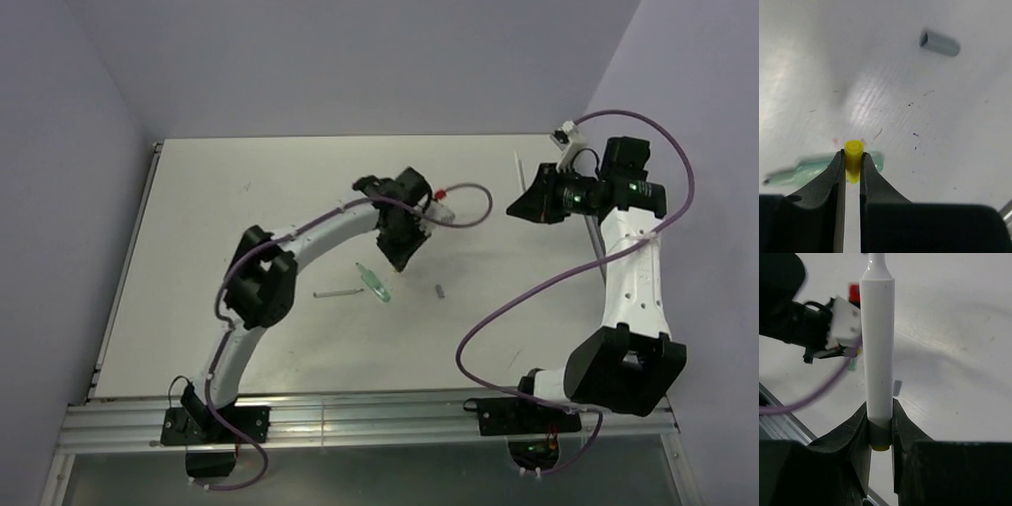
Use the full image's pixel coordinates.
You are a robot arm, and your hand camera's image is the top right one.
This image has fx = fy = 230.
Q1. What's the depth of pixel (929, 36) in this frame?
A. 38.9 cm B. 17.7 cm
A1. B

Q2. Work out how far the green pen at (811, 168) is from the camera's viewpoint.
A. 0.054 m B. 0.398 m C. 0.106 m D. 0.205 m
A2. D

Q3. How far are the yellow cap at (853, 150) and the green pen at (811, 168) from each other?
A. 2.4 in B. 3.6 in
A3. B

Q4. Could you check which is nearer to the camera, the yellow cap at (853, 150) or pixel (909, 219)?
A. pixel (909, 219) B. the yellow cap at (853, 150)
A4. A

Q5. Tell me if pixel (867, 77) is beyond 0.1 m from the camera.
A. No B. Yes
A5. B

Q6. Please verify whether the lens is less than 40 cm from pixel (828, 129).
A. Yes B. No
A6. A

